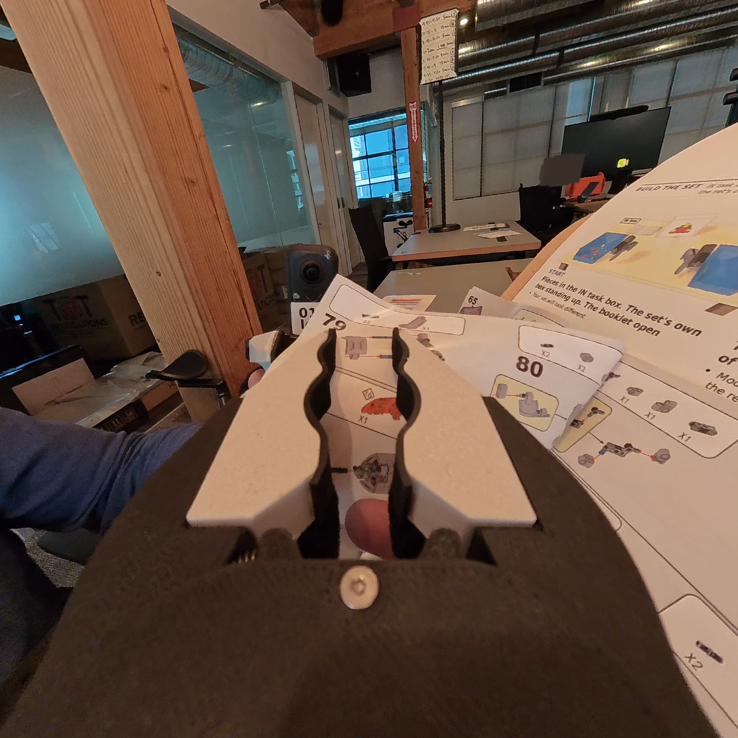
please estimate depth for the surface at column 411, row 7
about 3.67 meters
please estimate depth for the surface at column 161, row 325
about 0.71 meters
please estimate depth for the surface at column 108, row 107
about 0.51 meters
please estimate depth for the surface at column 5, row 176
about 1.43 meters
